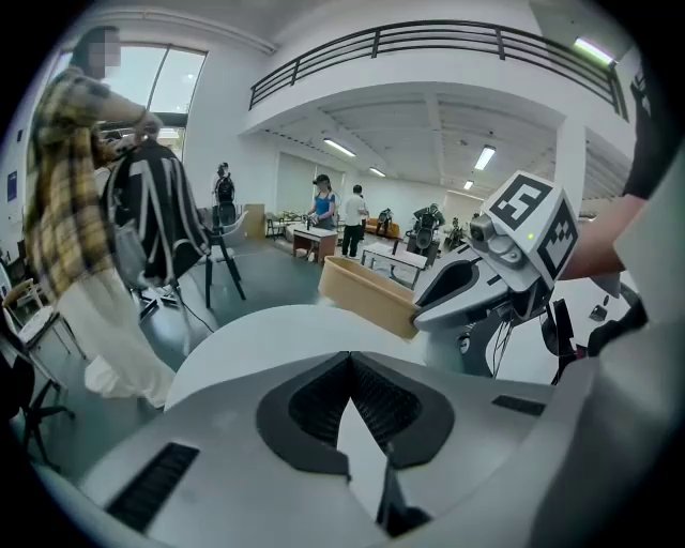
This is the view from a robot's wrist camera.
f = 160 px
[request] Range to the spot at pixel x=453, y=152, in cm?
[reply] Around 275.8cm.
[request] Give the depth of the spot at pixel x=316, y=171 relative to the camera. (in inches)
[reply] Estimated at 202.3in.
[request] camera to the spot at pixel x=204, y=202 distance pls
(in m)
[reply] Its depth is about 2.712m.
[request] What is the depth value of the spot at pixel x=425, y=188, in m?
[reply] I'd estimate 4.526m.
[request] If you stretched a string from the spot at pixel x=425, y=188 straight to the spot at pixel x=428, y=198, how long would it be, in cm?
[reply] Just about 33.1cm.
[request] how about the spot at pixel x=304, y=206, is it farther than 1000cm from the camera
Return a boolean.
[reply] False
